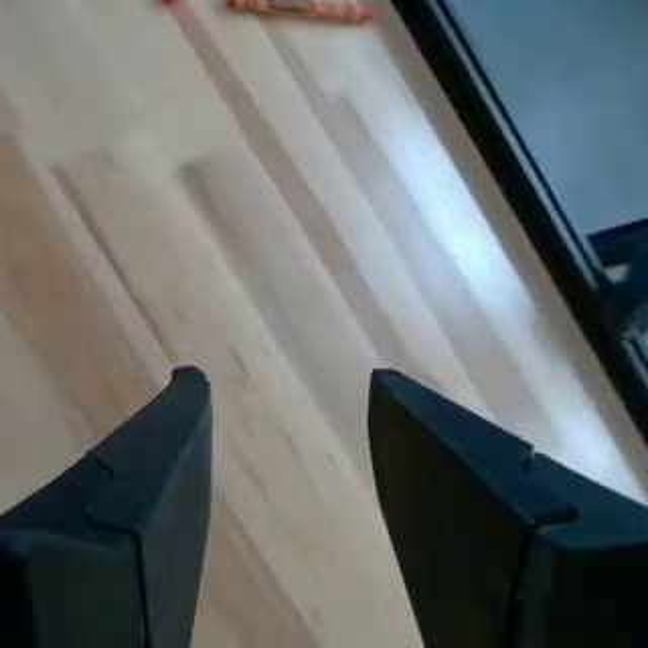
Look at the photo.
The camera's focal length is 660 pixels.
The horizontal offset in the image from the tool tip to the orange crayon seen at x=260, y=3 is 0.1cm to the left.
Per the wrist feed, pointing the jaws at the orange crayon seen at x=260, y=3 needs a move up.
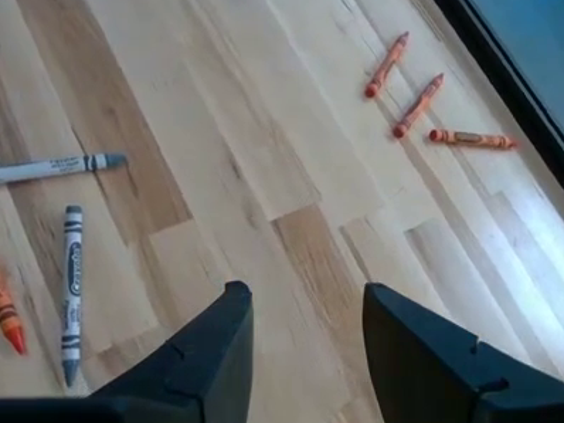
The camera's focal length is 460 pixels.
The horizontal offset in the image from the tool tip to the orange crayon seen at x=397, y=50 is 9.6cm to the right.
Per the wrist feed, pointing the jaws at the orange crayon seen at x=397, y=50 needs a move up.
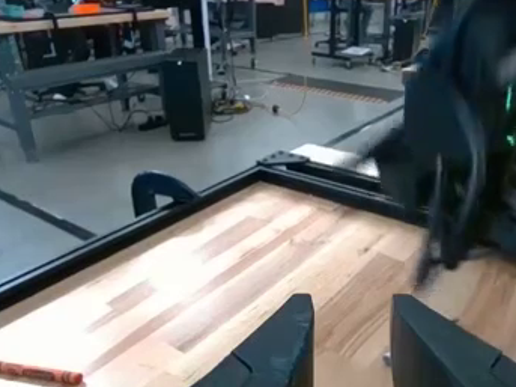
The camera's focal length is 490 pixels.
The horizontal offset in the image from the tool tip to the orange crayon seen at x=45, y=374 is 22.1cm to the left.
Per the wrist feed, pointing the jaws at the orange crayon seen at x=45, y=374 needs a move down.
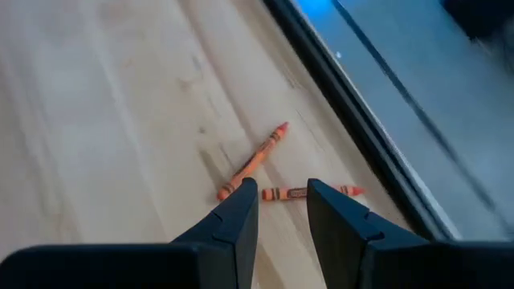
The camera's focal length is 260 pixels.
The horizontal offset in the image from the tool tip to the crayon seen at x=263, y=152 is 1.0cm to the left.
